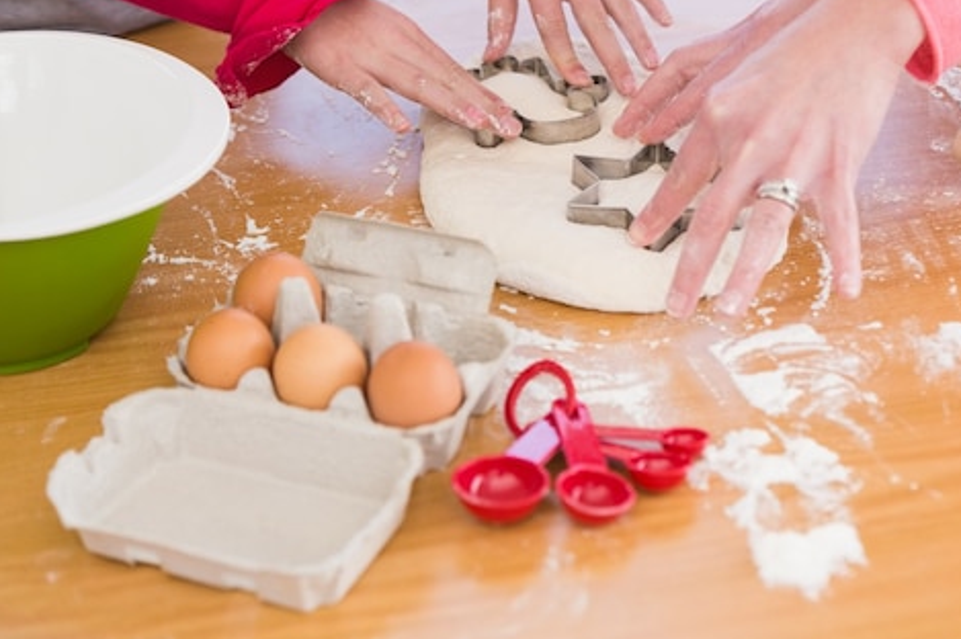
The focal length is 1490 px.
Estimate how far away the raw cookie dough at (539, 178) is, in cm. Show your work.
Opposite edges: (533, 46), (533, 295)
True size across the line of sight ≈ 21.1 cm
Size in the image = 295 - 46 = 249 px
Distance = focal length × true size / size in the image = 1490 × 21.1 / 249 = 126.3 cm
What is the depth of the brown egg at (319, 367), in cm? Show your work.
Opposite edges: (271, 366), (367, 366)
True size across the line of sight ≈ 6.4 cm
Size in the image = 367 - 271 = 96 px
Distance = focal length × true size / size in the image = 1490 × 6.4 / 96 = 99.3 cm
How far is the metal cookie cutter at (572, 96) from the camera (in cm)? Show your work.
Opposite edges: (473, 132), (600, 127)
True size across the line of sight ≈ 11.9 cm
Size in the image = √((600 - 473)² + (132 - 127)²) = 127 px
Distance = focal length × true size / size in the image = 1490 × 11.9 / 127 = 139.6 cm
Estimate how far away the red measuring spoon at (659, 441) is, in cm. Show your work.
Opposite edges: (594, 427), (706, 446)
True size across the line of sight ≈ 7.6 cm
Size in the image = √((706 - 594)² + (446 - 427)²) = 114 px
Distance = focal length × true size / size in the image = 1490 × 7.6 / 114 = 99.3 cm
